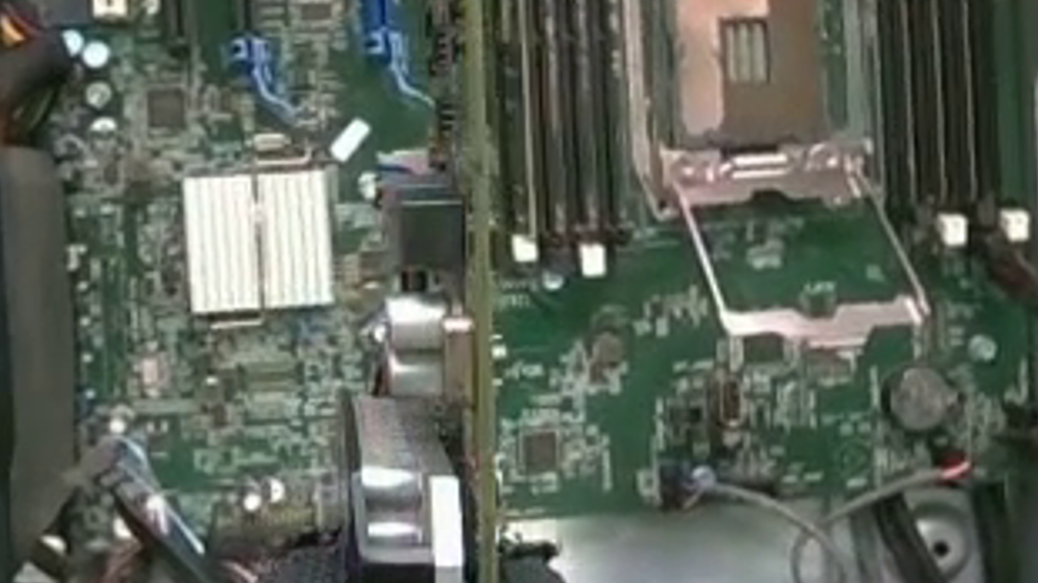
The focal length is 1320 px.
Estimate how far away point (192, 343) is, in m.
0.407
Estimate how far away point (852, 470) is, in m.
0.423
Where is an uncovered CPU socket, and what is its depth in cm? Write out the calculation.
Position in the image: (748, 92)
Edges: (629, 144), (865, 97)
Span in the image = sqrt((865 - 629)**2 + (144 - 97)**2) = 241 px
True span ~ 7.8 cm
Distance from the camera = focal length * true span / span in the image = 1320 * 7.8 / 241 = 42.7 cm
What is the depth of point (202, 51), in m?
0.406
